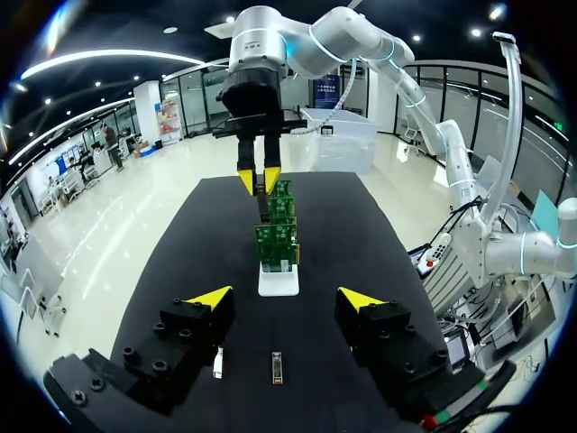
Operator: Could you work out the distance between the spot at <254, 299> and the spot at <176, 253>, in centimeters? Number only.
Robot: 25.9
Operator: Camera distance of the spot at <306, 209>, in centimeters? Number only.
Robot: 58.1
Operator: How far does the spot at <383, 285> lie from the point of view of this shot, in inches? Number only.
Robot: 14.0
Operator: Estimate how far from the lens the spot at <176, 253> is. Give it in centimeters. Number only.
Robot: 43.4
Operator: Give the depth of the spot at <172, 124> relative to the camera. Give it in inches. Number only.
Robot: 174.8
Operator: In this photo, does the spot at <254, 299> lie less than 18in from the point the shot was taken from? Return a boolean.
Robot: True
